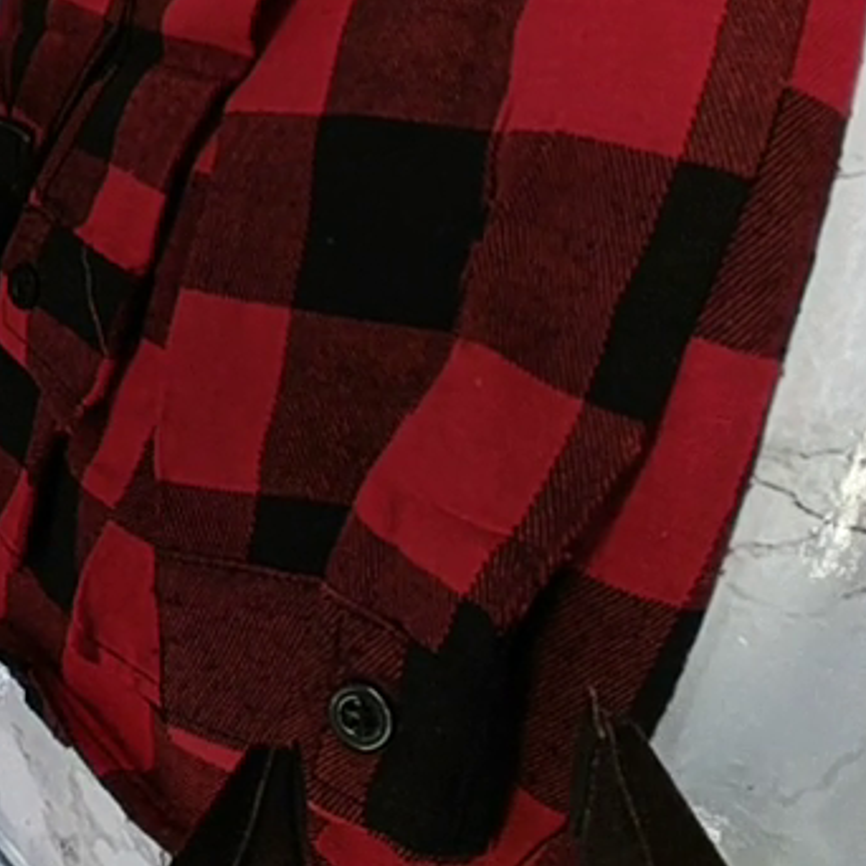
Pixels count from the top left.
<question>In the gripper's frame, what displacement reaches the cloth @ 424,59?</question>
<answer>Using the gripper's own axes, the move from the fingertips to the cloth @ 424,59 is 0.003 meters to the right, 0.066 meters up and 0.098 meters forward.</answer>
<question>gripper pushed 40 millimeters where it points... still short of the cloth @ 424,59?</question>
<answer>yes</answer>
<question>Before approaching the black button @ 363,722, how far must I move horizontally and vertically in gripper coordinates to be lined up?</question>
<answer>Move 0.008 meters to the left and 0.026 meters down.</answer>
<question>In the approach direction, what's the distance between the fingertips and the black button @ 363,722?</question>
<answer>About 0.030 meters along the axis.</answer>
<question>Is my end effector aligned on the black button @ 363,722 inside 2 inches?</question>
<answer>yes</answer>
